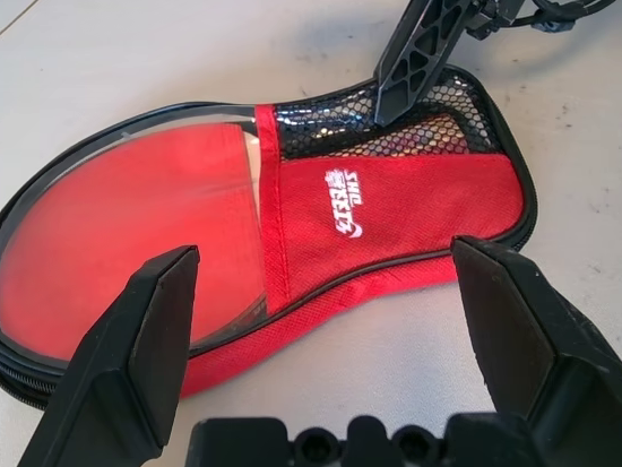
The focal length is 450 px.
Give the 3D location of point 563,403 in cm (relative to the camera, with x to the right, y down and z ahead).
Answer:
(4.2, 2.8, 7.5)

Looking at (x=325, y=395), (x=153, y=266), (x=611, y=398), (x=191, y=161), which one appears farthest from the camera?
(x=191, y=161)

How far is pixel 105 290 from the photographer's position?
214mm

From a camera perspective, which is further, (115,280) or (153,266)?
(115,280)

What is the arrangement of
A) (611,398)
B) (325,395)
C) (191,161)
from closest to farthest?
(611,398) → (325,395) → (191,161)

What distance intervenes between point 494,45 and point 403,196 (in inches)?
7.21

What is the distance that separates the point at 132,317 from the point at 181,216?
159mm

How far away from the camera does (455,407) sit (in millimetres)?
180

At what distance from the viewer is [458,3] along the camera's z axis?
0.739ft

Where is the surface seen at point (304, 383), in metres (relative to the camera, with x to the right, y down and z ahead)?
(-0.003, 0.065, 0.191)

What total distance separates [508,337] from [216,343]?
0.422 feet

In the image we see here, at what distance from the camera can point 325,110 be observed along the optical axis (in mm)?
257

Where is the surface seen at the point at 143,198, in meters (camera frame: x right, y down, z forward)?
(-0.094, -0.020, 0.247)

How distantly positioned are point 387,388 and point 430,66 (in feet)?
0.532

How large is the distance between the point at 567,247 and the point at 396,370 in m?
0.106

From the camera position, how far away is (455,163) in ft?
0.741

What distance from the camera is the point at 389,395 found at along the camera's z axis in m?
0.186

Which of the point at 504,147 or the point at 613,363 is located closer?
the point at 613,363

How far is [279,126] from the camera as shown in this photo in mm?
258

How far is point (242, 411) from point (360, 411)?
0.049m

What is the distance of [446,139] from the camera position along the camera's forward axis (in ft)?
0.784

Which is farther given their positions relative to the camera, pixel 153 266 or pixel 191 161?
pixel 191 161

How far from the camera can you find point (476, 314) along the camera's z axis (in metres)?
0.105
